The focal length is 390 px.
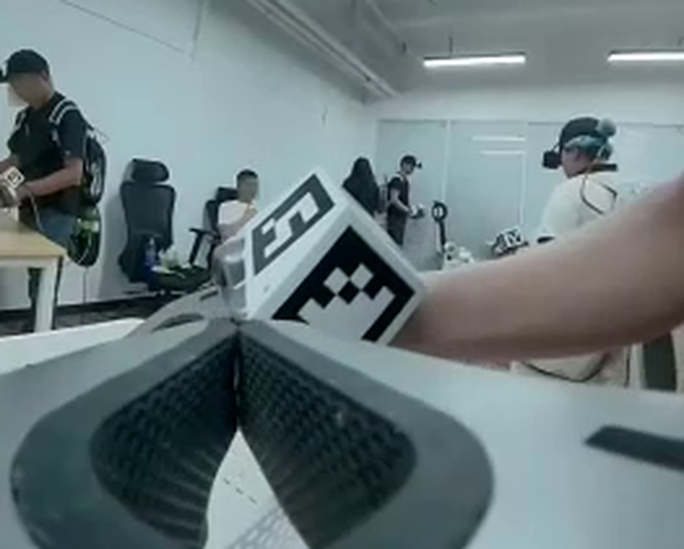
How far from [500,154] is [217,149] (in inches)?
151.25

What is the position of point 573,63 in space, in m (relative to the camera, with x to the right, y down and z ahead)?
(3.326, -2.530, 4.722)

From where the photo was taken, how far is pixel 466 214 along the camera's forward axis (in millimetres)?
5468

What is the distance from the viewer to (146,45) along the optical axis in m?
2.341

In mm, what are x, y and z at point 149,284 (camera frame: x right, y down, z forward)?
(-1360, 141, 2700)

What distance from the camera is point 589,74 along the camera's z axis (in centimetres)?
465.8

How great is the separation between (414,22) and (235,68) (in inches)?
111.41

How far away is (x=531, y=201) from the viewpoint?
5169mm

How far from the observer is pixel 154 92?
8.414ft

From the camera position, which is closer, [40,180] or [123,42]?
[40,180]

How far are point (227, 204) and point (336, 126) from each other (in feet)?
8.998

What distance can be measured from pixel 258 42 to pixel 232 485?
4017mm

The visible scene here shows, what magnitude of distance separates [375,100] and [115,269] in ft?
15.643

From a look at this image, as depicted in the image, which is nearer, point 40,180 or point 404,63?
point 40,180

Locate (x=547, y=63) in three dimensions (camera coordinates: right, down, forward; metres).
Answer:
(3.013, -2.621, 4.861)

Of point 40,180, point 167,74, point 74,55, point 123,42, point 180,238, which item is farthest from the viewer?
point 180,238

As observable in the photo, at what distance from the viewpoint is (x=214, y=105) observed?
3.177 metres

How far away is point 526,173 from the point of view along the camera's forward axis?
203.04 inches

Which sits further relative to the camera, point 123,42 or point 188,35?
point 188,35

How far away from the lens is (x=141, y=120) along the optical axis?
254.8 cm

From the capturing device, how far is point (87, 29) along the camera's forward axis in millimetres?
1871

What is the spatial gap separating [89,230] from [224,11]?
98.80 inches

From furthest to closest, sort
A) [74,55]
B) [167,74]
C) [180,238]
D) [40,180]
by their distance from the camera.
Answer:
[180,238]
[167,74]
[74,55]
[40,180]
